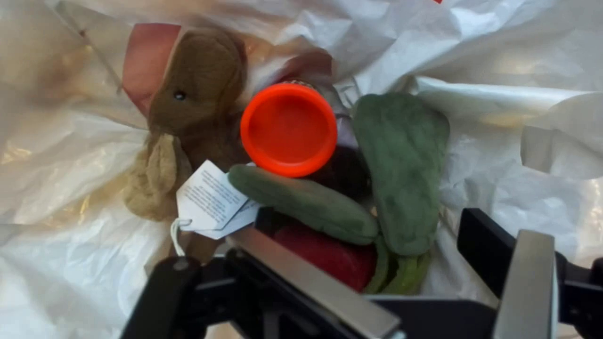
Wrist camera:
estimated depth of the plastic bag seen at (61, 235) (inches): 8.5
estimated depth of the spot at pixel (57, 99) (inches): 7.7
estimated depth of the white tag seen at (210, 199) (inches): 7.5
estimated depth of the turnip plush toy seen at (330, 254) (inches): 6.6
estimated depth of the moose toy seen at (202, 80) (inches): 7.2
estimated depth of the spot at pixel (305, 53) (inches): 7.6
